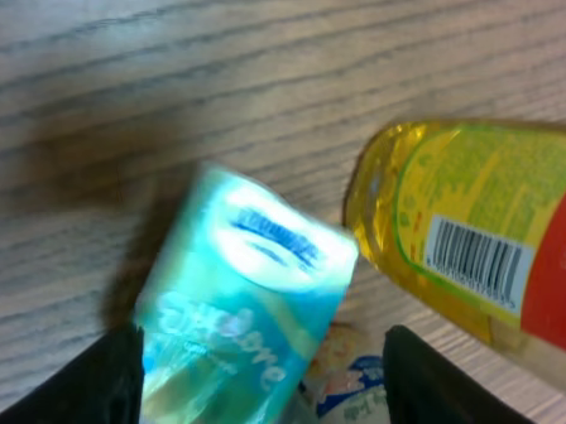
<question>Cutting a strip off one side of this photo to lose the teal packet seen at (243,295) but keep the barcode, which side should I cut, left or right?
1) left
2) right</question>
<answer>1) left</answer>
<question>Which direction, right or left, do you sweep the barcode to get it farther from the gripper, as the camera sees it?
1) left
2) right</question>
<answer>2) right</answer>
